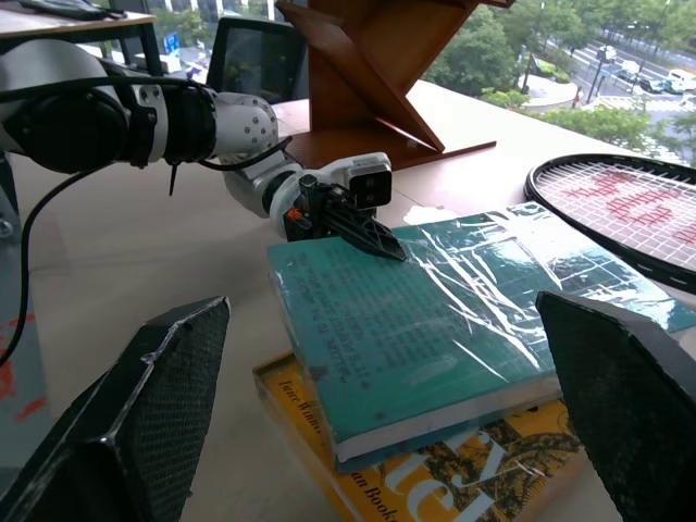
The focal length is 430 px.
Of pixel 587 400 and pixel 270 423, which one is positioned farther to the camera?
pixel 270 423

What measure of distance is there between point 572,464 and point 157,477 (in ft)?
0.776

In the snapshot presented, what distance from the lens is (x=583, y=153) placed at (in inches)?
22.72

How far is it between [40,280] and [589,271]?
1.409 ft

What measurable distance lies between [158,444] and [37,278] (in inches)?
14.95

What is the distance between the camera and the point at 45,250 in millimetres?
395

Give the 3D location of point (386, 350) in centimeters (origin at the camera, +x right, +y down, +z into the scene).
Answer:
(2.3, 4.7, 22.4)

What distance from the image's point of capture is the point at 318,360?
0.712 ft

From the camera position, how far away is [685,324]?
0.739ft

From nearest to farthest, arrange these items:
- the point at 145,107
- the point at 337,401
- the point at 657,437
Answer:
the point at 657,437 < the point at 337,401 < the point at 145,107

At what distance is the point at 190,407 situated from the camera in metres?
0.078

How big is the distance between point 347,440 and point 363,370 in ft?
0.122

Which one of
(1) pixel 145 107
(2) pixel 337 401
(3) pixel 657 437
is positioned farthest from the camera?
(1) pixel 145 107

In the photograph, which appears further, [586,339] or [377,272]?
[377,272]

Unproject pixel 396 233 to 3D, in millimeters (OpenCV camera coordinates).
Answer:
(39, -20, 307)

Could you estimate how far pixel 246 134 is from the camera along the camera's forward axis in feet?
1.179

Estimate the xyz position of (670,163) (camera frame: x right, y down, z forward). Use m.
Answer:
(0.442, -0.131, 0.571)

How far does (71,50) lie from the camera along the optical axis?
27.3 centimetres

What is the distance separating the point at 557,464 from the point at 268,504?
15.7cm

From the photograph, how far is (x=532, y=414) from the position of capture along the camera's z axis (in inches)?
9.77

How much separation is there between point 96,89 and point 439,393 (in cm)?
27.1

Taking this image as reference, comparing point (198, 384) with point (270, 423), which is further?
point (270, 423)

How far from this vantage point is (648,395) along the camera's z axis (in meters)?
0.065
